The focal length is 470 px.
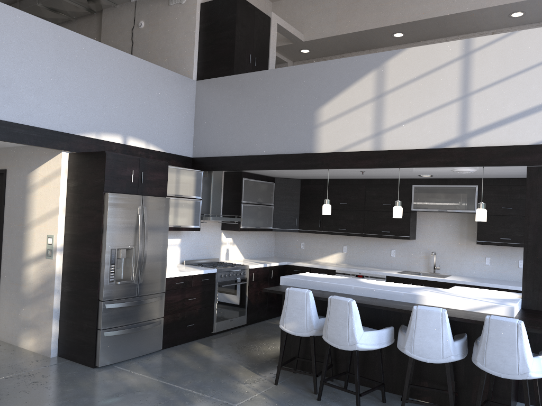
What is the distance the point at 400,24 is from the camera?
7.07m

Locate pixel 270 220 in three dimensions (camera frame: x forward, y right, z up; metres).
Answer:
(7.81, -0.01, -0.17)

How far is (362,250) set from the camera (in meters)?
7.69

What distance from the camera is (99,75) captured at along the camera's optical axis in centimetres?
535

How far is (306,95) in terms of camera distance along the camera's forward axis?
5711 mm

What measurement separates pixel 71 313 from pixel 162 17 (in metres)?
4.56

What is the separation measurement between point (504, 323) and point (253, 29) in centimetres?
515

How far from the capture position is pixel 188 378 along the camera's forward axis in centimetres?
454

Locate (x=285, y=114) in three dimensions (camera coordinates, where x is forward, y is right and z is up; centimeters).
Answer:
(586, 18, 120)

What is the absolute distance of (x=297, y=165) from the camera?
225 inches

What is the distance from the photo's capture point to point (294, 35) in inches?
304

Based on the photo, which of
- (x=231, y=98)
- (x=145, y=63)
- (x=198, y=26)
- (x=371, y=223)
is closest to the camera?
(x=145, y=63)

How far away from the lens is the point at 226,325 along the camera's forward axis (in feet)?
21.0

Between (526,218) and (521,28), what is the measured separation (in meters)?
3.96

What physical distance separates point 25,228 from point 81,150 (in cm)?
113

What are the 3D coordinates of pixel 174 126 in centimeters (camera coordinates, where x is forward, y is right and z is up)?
(637, -130, 114)

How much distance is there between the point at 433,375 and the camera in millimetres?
4217

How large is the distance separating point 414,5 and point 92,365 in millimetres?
6431

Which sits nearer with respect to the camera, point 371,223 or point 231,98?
point 231,98

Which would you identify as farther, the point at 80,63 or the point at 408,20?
the point at 408,20

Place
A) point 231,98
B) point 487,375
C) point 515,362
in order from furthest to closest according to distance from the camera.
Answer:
1. point 231,98
2. point 487,375
3. point 515,362

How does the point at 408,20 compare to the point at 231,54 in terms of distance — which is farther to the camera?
the point at 408,20

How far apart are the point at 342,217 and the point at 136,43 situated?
4.26 meters
